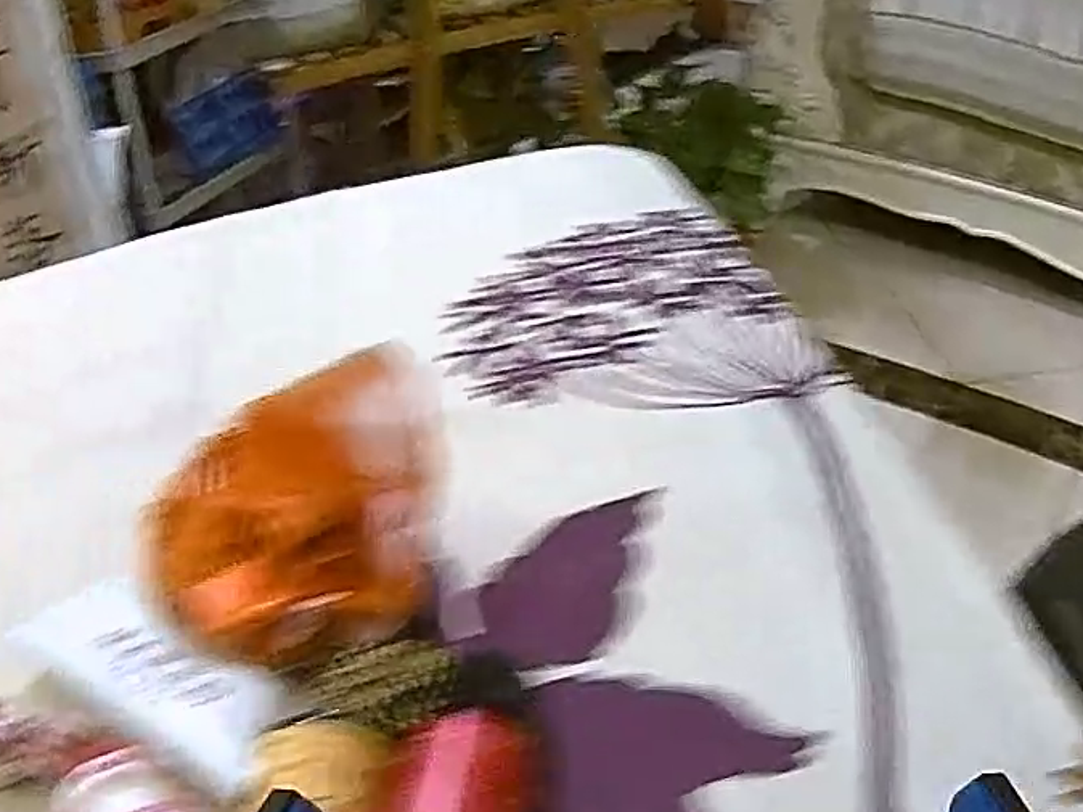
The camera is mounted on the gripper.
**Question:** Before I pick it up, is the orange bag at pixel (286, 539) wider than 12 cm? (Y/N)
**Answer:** N

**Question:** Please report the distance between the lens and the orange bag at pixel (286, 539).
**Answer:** Around 17.5 cm

